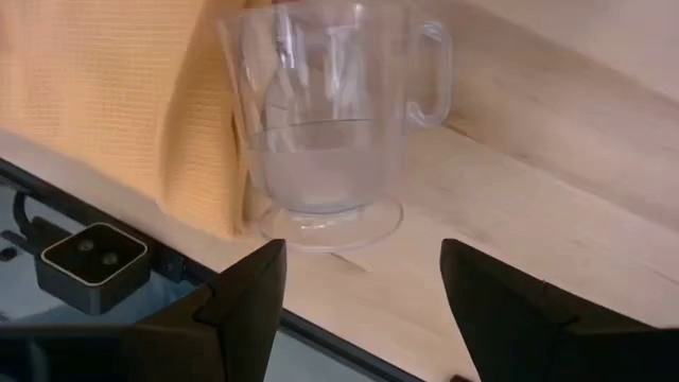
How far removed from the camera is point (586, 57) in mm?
140

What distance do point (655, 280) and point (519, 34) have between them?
0.437ft

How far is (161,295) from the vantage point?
245mm

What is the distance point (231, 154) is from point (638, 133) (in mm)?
185

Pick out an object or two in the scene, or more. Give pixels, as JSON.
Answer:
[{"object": "see-through handled mug", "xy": [323, 111]}]

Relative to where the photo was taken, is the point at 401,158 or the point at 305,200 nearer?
the point at 305,200

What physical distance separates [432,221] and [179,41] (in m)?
0.162

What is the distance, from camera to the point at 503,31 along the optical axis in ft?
0.474

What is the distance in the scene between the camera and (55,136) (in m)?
0.204

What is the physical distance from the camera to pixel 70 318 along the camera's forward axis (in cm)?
20.6

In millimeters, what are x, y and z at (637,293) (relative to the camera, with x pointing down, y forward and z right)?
(49, 166, 147)

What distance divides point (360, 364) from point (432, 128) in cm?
16.0

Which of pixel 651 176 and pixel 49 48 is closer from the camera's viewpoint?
pixel 651 176

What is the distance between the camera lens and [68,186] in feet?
0.795

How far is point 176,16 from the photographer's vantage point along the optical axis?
0.174 meters

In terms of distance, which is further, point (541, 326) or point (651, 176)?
point (651, 176)

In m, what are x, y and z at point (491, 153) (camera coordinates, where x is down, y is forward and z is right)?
(-0.019, 0.162, 0.073)

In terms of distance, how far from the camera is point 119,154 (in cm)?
19.2
